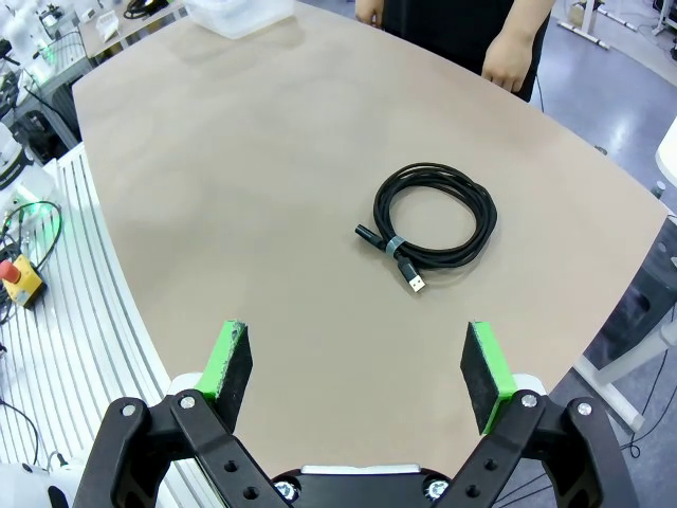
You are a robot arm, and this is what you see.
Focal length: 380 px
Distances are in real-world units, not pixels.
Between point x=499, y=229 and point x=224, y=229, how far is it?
Best guess: 31.5 centimetres.
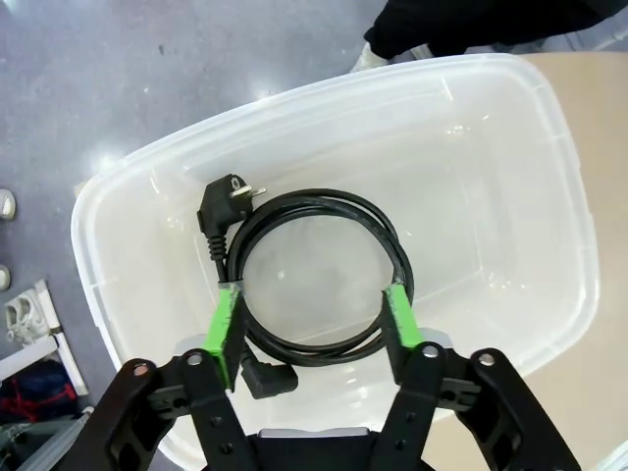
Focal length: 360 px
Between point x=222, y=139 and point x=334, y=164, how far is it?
Best guess: 11.3 centimetres.
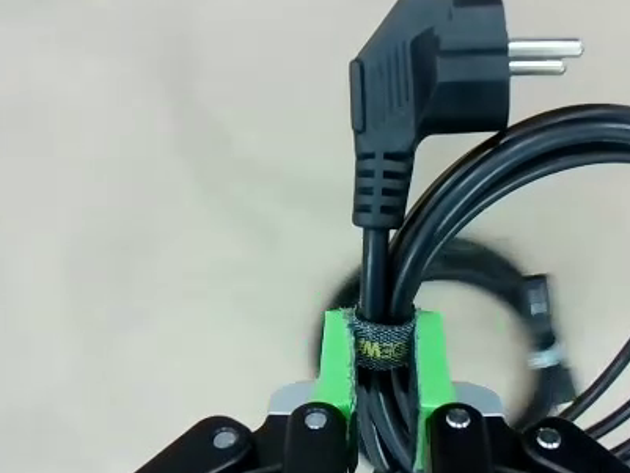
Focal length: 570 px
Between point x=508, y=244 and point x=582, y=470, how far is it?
Best guess: 22.3 centimetres.
